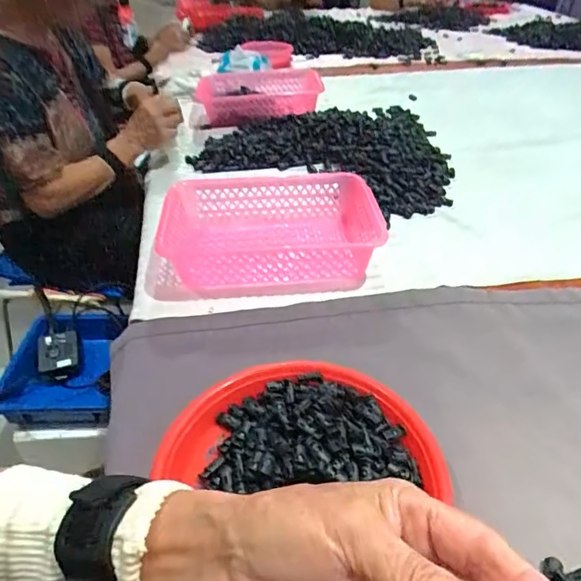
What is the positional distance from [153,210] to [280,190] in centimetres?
22.7

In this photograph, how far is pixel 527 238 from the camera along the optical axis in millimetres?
793

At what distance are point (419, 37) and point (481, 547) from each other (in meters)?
2.206

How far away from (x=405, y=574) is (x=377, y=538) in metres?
0.014

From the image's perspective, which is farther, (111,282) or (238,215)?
(111,282)

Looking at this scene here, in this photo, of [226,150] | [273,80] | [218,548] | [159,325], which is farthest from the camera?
[273,80]

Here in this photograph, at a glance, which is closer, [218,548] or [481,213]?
[218,548]

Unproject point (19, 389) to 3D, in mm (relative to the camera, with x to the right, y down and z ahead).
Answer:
(-492, 180, 884)

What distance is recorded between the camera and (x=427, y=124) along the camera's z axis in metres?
1.145

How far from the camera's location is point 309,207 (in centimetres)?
81.4

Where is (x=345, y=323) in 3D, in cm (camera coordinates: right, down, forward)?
(7.0, 4.2, 62.0)

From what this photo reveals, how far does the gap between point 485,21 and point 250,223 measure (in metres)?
2.118

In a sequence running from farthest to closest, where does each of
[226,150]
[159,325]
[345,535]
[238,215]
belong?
[226,150] > [238,215] > [159,325] > [345,535]

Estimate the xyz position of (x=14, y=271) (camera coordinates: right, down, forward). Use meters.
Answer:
(-0.607, -0.043, 1.069)

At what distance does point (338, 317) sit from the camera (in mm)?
630

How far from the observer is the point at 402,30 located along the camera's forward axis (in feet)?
6.477

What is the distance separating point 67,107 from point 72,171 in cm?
15.1

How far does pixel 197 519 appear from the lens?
21.8cm

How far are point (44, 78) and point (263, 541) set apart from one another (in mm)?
956

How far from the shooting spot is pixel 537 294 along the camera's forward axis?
656 mm

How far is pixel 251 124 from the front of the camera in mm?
1215

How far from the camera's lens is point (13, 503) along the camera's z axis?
0.267 meters

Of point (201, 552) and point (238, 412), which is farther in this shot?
point (238, 412)
